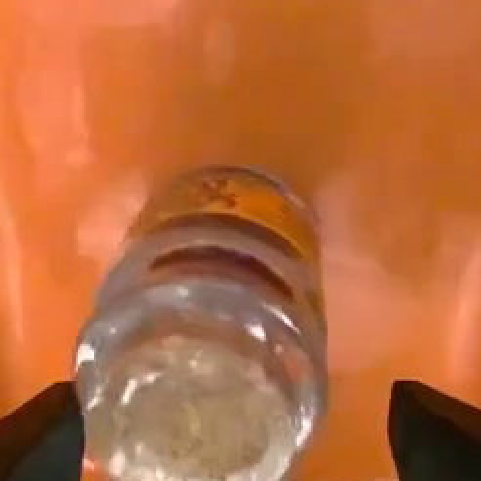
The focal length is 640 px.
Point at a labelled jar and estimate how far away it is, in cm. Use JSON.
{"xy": [200, 345], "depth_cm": 9.2}
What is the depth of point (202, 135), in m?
0.133
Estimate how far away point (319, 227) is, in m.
0.138
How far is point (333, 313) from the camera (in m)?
0.148
